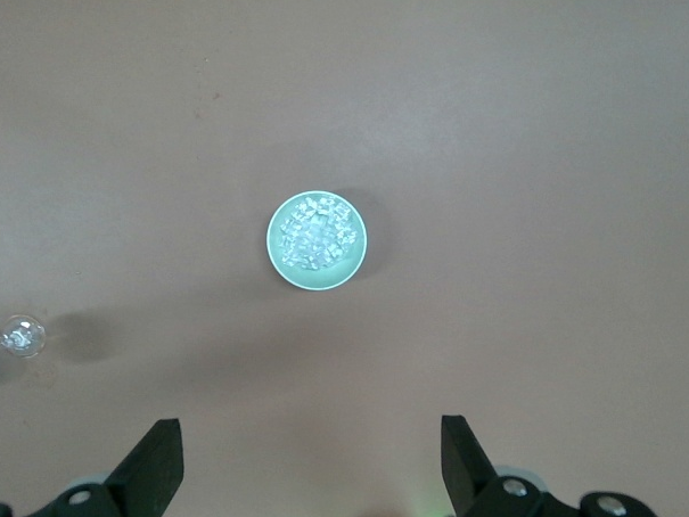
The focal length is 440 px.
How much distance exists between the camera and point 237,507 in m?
0.713

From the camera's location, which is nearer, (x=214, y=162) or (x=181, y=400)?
(x=214, y=162)

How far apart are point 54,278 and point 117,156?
0.212 metres

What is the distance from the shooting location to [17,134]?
62.5cm

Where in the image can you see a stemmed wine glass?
(23,336)

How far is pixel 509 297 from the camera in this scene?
65.6 cm

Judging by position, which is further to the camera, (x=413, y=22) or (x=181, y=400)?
(x=181, y=400)

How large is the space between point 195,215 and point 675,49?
705mm

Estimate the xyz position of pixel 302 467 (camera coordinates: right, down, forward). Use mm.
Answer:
(-68, 336, 700)

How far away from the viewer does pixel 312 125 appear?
2.038 ft

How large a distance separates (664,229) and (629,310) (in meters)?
0.127

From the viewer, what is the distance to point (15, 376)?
26.79 inches

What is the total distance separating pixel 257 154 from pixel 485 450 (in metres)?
0.576

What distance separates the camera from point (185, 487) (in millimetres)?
708

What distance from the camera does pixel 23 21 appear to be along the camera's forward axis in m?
0.602

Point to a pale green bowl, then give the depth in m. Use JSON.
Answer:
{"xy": [271, 241], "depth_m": 0.601}

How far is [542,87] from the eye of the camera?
0.611 meters

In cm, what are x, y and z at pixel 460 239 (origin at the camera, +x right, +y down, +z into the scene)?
(16.9, -2.7, 64.3)

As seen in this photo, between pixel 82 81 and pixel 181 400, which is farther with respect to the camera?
pixel 181 400
